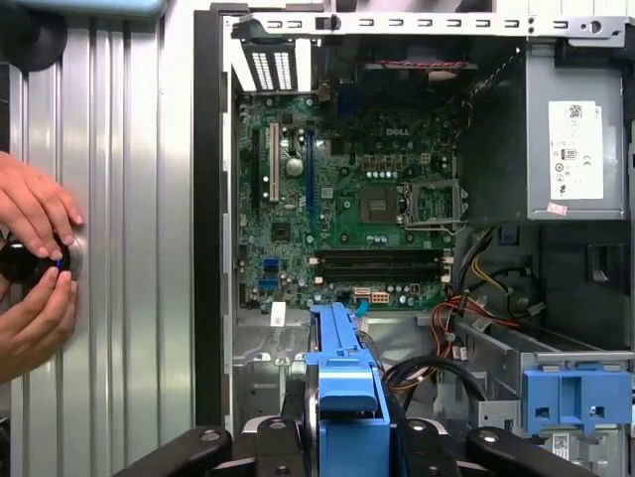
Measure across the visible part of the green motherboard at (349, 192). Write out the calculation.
True span ≈ 21.2 cm
Edges: (349, 114), (349, 302)
Span in the image = 302 − 114 = 188 px
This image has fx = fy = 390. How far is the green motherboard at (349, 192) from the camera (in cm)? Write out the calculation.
Distance = focal length × true span ÷ span in the image = 390 × 21.2 ÷ 188 = 44.0 cm
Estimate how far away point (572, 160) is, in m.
0.308
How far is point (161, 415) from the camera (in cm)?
46.4
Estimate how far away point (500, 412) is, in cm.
30.4
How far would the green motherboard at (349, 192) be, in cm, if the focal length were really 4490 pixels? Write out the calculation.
Distance = focal length × true span ÷ span in the image = 4490 × 21.2 ÷ 188 = 506.3 cm
